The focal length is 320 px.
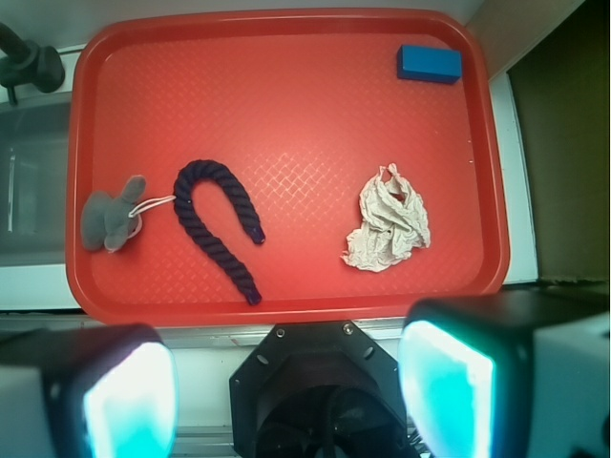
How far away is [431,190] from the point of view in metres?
0.30

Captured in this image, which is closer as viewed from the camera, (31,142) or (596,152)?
(596,152)

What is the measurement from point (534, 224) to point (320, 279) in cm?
23.0

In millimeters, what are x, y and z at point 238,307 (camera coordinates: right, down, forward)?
(-47, 66, 281)

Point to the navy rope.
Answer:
(200, 228)

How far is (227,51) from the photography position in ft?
1.02

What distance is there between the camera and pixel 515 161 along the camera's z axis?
31.3cm

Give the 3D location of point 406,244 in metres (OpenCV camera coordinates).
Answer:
(0.100, 0.010, 0.271)

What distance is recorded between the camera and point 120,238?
258 mm

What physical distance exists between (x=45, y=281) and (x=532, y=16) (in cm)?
50.2

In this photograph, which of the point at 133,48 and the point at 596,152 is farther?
the point at 133,48

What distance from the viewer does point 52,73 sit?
0.979 ft

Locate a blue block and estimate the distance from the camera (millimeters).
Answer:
(428, 64), 302 millimeters

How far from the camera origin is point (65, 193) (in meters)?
0.30

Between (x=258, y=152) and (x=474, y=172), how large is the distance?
0.21 m

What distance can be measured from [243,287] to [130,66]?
0.25 meters

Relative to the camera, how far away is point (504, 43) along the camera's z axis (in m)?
0.27

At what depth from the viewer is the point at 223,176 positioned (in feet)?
0.95
